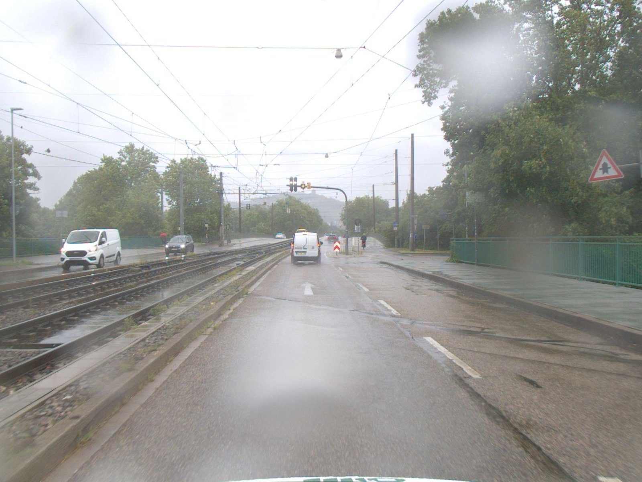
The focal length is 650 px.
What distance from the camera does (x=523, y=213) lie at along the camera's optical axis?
97.2 ft

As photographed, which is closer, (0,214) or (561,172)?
(561,172)

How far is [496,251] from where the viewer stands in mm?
29216

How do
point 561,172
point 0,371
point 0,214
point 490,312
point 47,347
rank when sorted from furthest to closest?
point 0,214, point 561,172, point 490,312, point 47,347, point 0,371

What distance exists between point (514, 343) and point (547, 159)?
1973cm

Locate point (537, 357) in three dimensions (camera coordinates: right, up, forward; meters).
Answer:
(2.83, -1.45, 8.45)

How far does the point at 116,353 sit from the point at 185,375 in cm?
127

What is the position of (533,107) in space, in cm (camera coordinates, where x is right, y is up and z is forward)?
(1136, 681, 3470)

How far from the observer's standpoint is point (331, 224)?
52.2m

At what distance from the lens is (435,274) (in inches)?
980

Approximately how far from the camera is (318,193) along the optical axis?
52077 millimetres

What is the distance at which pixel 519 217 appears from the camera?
2834cm

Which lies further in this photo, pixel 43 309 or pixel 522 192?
pixel 522 192

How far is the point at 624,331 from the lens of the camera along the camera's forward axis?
10144 millimetres

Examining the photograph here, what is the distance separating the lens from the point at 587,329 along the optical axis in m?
11.2

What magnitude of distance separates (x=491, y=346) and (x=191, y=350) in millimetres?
4265

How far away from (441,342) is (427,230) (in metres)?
65.6

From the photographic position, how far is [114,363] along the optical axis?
7143 millimetres

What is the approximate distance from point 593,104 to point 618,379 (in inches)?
1226

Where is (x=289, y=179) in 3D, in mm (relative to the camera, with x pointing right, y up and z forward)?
(-2569, 4857, 53683)

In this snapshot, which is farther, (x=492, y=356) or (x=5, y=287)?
(x=5, y=287)

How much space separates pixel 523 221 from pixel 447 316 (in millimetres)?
17492

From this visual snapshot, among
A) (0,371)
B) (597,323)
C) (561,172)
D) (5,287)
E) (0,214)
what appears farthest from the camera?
(0,214)
